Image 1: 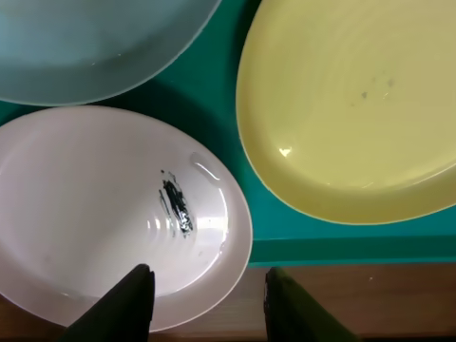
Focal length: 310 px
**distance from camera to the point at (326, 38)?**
15.7 cm.

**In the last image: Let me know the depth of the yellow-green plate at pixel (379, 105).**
18.2 cm.

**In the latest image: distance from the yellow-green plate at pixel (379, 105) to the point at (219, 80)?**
9.3 cm.

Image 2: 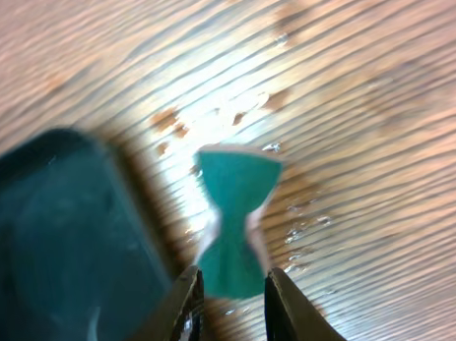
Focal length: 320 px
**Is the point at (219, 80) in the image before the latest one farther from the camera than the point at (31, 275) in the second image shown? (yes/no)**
No.

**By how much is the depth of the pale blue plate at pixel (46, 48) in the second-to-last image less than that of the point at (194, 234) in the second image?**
7.4 cm.

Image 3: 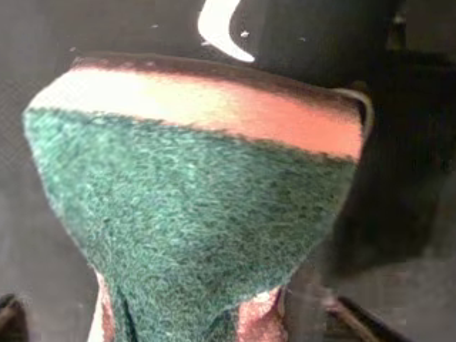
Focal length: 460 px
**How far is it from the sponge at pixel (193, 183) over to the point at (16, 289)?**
8.6 cm.

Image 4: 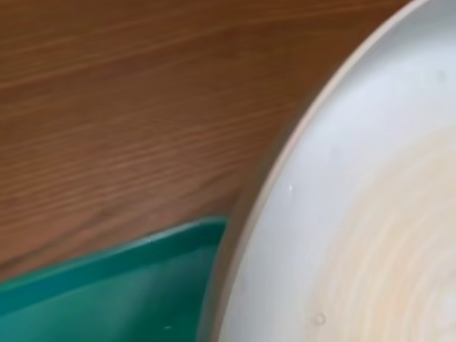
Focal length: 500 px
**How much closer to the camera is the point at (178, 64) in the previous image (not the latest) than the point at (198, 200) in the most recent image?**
22.7 cm.

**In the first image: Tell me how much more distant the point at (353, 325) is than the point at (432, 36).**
17.7 cm.

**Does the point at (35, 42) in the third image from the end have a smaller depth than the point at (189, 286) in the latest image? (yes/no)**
Yes.

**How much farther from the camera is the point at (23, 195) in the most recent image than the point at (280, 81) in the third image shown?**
20.3 cm.

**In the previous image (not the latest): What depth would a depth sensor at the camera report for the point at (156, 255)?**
8.2 cm.

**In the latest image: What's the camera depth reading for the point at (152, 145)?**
31.9 cm.

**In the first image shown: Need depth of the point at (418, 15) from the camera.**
15.6 cm.

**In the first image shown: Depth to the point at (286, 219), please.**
23.5 cm.

